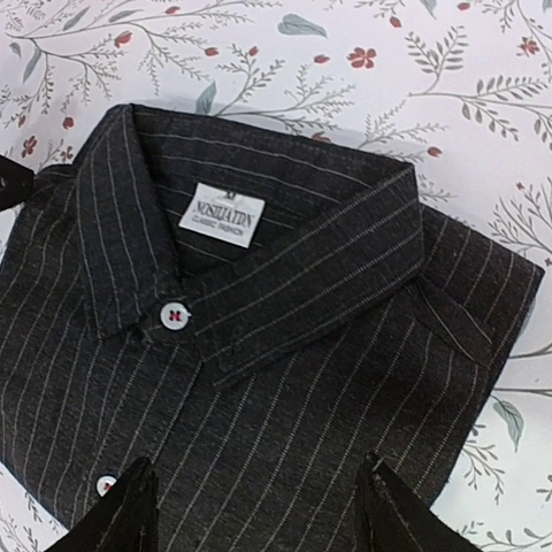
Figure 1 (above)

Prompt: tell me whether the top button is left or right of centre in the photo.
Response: left

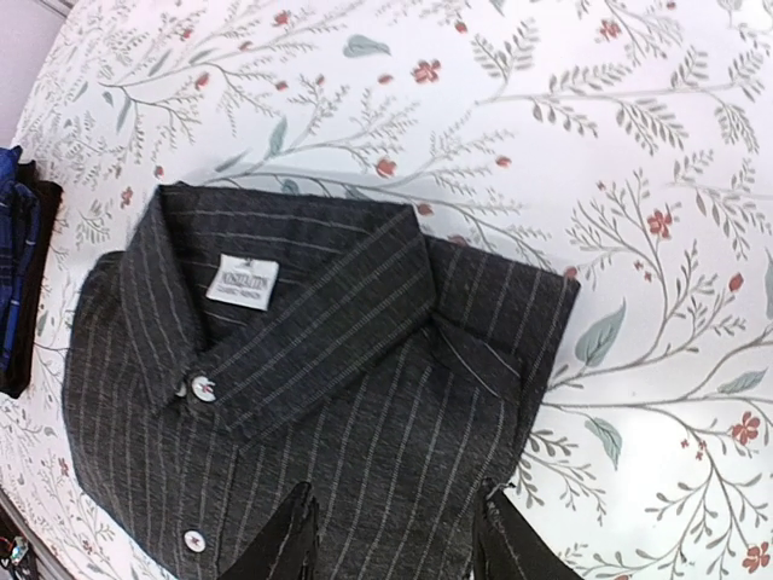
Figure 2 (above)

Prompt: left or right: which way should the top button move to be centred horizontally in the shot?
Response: right

